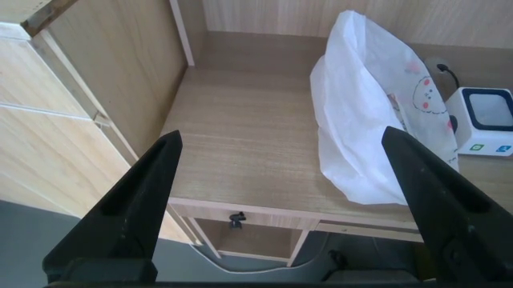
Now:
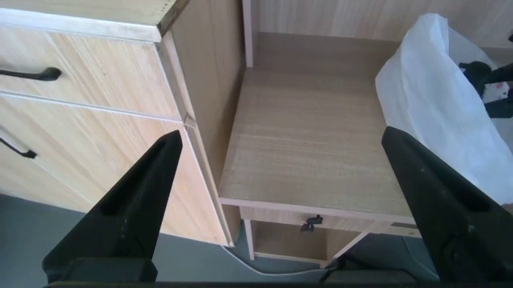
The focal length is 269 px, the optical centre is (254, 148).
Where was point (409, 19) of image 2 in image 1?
hidden
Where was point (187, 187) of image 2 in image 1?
hidden
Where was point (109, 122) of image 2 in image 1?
[28, 120]
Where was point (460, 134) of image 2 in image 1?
[368, 130]
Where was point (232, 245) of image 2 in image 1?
[199, 243]
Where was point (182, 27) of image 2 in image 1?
[68, 26]
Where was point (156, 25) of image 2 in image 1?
[20, 23]
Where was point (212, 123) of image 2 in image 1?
[139, 121]
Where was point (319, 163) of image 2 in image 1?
[243, 160]
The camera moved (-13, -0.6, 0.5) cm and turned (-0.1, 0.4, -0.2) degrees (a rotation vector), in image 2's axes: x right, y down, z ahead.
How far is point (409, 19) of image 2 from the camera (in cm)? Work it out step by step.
Match in image 1: hidden, so can't triangulate
Estimated depth ≈ 58.7 cm
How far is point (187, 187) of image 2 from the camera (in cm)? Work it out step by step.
Match in image 1: hidden, so can't triangulate
Estimated depth ≈ 54.9 cm
